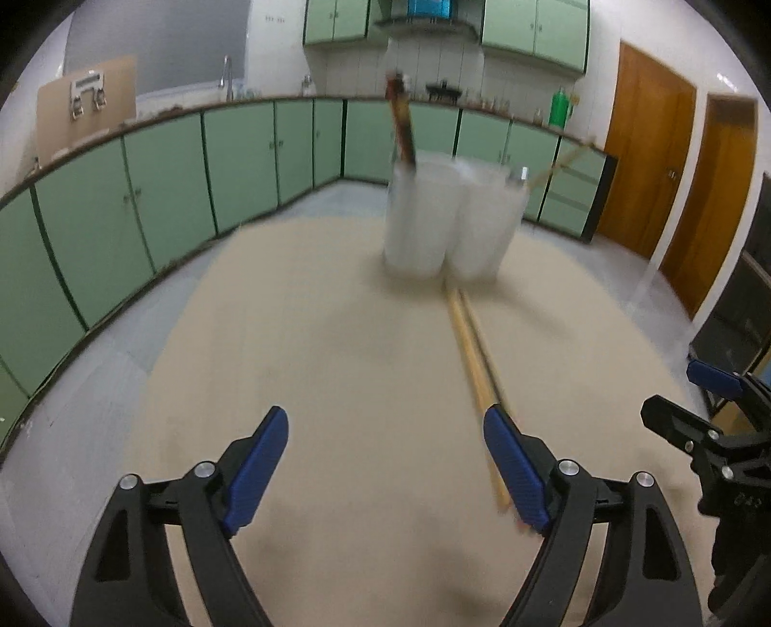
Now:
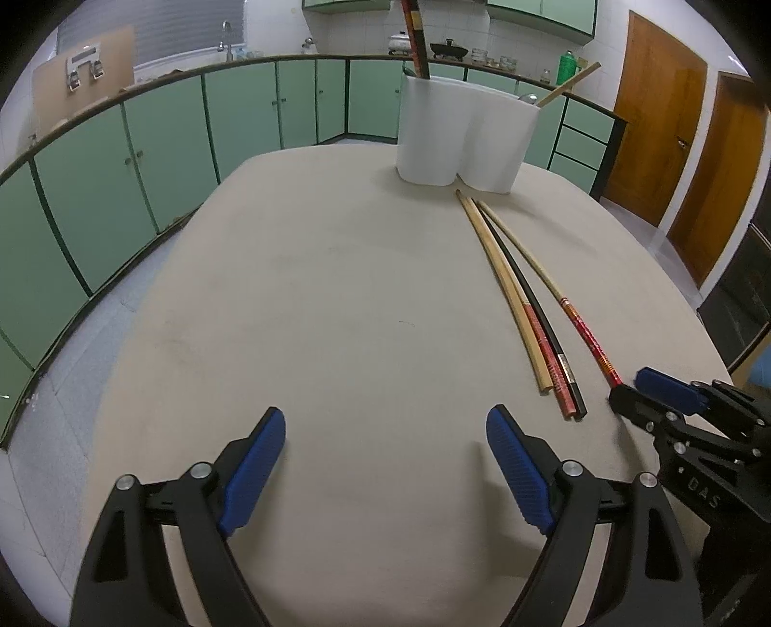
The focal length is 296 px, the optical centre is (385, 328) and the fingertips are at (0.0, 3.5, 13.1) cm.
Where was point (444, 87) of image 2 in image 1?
[430, 183]
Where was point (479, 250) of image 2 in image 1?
[459, 362]
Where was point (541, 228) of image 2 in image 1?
[523, 320]
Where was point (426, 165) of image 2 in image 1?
[412, 257]
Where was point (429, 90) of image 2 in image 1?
[415, 186]
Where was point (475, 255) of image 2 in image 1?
[454, 369]
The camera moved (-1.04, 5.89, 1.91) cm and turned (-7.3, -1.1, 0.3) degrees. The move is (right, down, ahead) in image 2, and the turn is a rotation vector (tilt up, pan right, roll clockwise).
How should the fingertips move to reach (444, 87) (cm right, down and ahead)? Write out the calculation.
Same point in image 1: (430, 183)
Lens distortion: too large to triangulate
Depth by eye ≈ 20.0 cm
Right of the camera ≈ 5.4 cm
Down from the camera ≈ -22.0 cm
Offset = (right, down, depth) - fingertips = (5.4, -22.0, 20.0) - (0.0, 3.5, 13.1) = (5.4, -25.5, 6.9) cm
Would closing now pinch that exact spot? no
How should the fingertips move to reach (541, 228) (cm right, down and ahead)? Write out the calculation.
Same point in image 1: (523, 320)
Lens distortion: too large to triangulate
Depth by eye ≈ 26.4 cm
Right of the camera ≈ 16.2 cm
Down from the camera ≈ -10.4 cm
Offset = (right, down, depth) - fingertips = (16.2, -10.4, 26.4) - (0.0, 3.5, 13.1) = (16.2, -13.9, 13.3) cm
Would closing now pinch that exact spot? no
